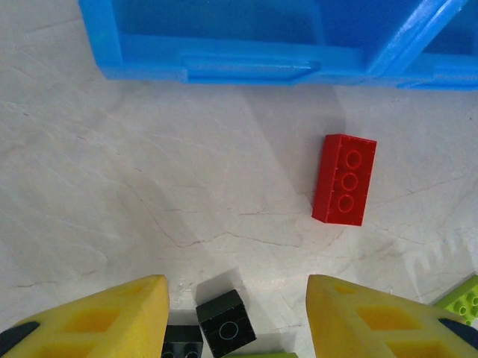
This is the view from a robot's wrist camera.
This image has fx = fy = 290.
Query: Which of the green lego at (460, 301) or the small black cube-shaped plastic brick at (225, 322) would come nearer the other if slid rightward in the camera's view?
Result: the small black cube-shaped plastic brick
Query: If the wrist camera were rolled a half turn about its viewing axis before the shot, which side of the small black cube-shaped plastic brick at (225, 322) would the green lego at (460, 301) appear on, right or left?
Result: left
